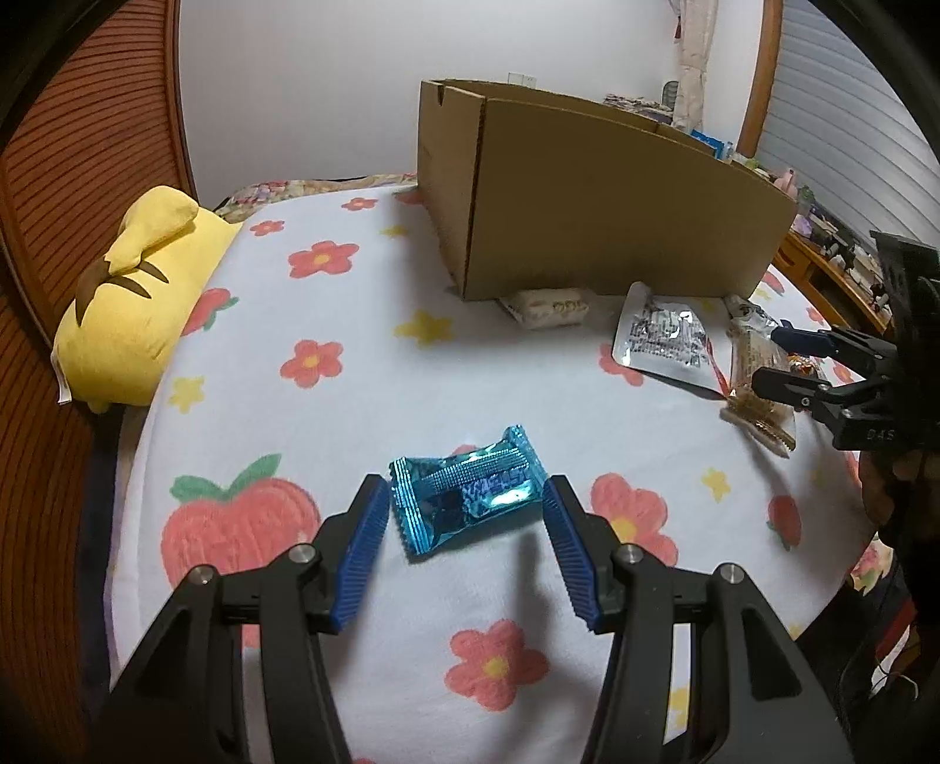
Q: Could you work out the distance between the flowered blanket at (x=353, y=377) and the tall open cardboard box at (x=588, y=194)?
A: 15.9 cm
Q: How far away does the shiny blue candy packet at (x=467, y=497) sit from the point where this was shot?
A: 12.7 cm
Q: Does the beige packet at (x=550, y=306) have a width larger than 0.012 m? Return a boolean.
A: True
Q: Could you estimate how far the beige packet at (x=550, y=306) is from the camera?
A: 20.3 cm
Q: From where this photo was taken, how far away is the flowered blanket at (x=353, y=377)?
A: 17.4 cm
